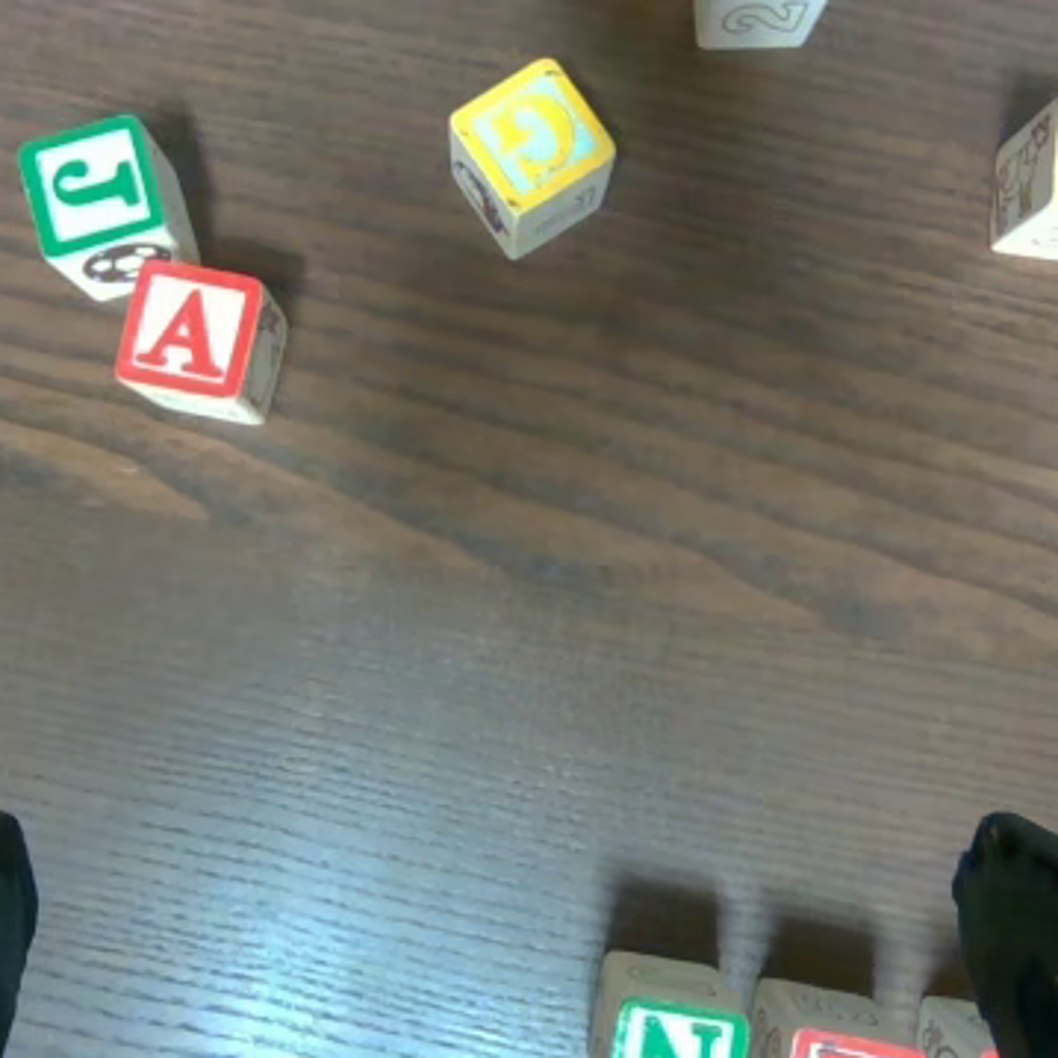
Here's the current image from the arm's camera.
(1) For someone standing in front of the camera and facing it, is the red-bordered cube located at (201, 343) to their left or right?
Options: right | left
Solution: right
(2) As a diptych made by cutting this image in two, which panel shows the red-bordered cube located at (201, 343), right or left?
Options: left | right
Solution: left
